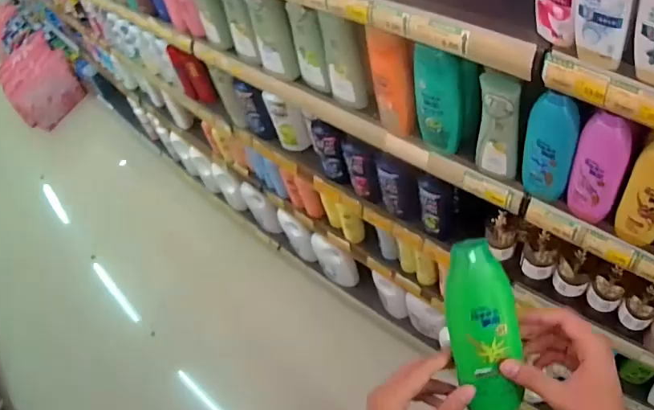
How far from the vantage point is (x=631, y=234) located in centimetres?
60.1

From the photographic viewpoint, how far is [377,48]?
706 mm

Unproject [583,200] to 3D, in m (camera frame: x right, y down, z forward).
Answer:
(0.358, 0.002, 0.630)

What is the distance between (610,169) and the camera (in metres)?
0.557

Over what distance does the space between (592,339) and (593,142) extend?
29.7 centimetres

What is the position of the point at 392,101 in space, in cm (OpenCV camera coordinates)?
(10.5, -16.6, 77.5)

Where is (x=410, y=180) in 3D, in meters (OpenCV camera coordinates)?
(0.163, -0.047, 0.963)

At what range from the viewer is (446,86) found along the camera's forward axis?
2.283 ft

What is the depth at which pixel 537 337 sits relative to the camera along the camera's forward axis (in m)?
0.417

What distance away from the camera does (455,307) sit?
1.305 ft

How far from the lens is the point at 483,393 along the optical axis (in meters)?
0.399

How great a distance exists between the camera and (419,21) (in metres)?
0.585

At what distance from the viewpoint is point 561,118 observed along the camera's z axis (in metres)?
0.573
